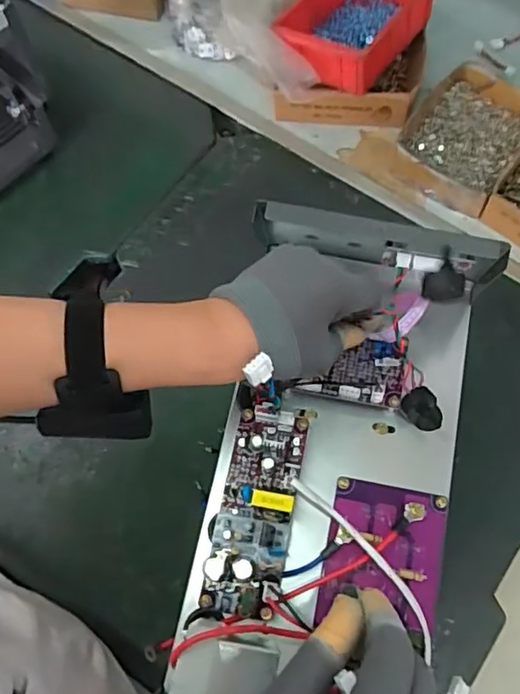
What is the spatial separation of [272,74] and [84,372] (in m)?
0.54

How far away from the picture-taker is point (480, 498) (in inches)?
23.95

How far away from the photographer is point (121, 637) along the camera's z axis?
1.824 feet

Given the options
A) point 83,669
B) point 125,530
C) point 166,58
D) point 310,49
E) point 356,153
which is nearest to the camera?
point 83,669

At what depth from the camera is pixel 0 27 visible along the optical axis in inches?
25.21

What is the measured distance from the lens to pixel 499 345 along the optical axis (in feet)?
2.19

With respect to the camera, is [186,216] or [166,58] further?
[166,58]

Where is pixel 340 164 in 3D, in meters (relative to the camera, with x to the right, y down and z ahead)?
(0.109, -0.240, 0.785)

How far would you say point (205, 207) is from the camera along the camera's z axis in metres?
0.76

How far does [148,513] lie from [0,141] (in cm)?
50.6

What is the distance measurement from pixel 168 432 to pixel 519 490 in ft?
1.28

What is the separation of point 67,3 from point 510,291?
764 mm

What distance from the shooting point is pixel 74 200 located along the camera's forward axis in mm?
779

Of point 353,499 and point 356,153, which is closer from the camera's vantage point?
point 353,499

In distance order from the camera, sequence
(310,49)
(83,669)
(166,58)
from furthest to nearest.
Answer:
(166,58) > (310,49) > (83,669)

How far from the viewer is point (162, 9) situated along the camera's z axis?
894 mm

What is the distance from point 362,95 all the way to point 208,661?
0.69 metres

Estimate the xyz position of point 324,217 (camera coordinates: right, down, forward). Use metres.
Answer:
(0.045, -0.087, 0.401)

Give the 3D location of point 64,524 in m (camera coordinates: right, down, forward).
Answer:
(-0.207, 0.192, 0.614)

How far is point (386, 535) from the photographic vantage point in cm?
38.9

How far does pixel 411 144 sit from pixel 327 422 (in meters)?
0.46

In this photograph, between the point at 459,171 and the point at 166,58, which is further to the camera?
the point at 166,58

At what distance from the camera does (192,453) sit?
0.62m
